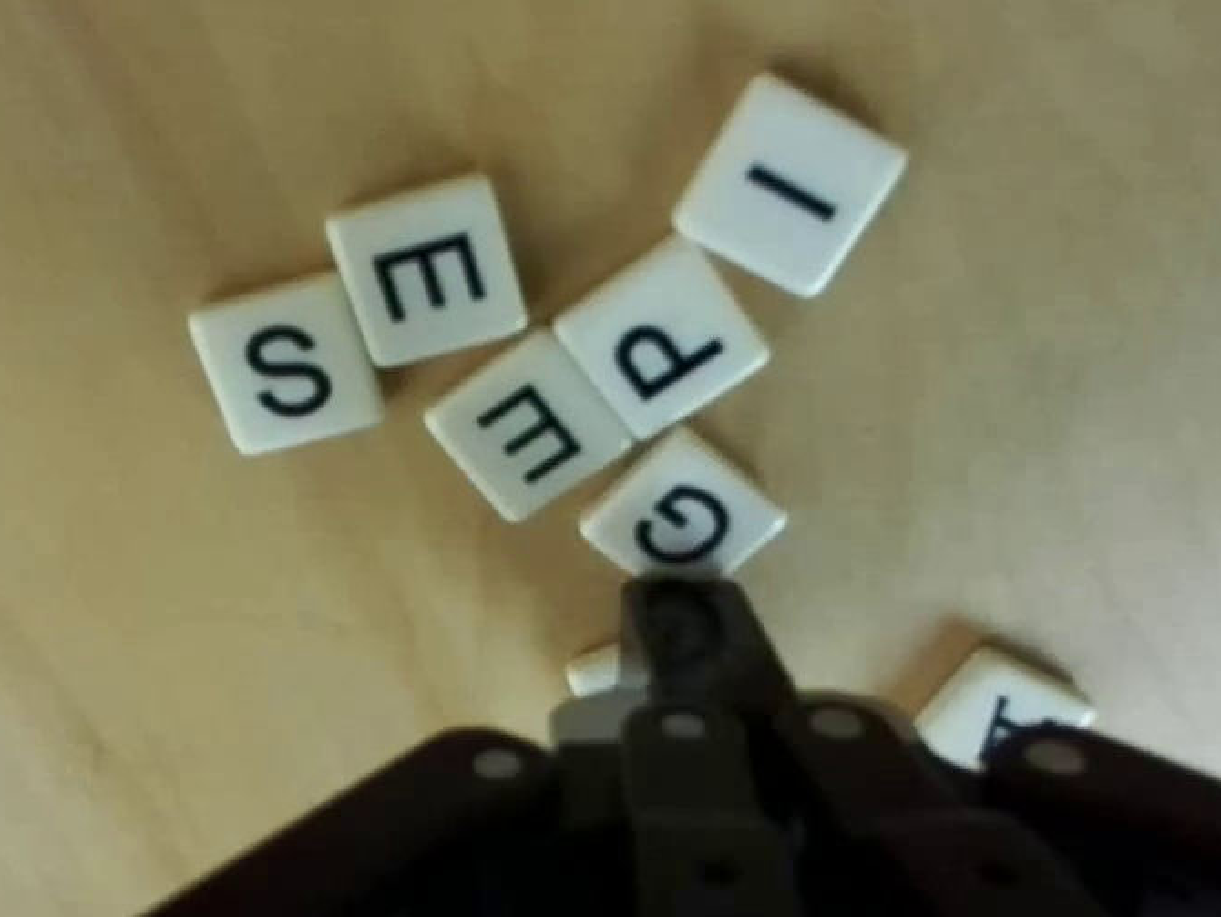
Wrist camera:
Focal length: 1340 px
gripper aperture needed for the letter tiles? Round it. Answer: Somewhere near 2 cm.
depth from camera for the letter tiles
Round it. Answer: Depth: 16 cm.
